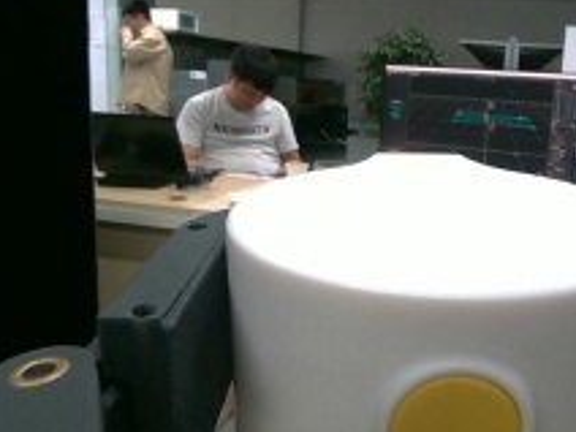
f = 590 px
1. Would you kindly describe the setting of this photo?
It appears to be an indoor office or lab with desks and computer screens.
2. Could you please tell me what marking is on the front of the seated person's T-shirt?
Dark printed lettering
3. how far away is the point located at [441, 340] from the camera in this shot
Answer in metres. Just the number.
0.06
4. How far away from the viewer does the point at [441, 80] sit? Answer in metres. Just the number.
1.86
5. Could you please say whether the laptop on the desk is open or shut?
Open
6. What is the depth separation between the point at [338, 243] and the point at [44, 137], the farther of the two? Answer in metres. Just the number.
1.21
